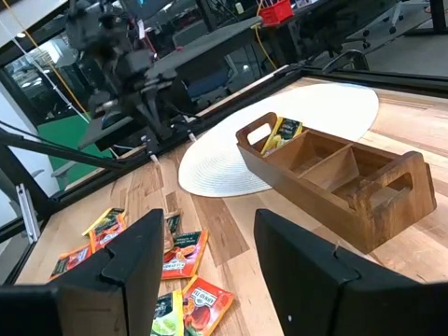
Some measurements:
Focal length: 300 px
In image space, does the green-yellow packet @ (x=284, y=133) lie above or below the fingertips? Above.
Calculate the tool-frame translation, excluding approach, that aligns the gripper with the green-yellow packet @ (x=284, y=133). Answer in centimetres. Right 12.8 centimeters, down 4.8 centimeters.
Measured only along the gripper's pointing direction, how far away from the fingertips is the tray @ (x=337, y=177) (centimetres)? 20.7 centimeters.
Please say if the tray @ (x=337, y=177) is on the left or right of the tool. Right.
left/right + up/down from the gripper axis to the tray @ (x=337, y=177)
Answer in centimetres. Right 15.3 centimeters, down 6.8 centimeters.
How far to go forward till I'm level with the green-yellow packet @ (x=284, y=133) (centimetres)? 32.5 centimeters.
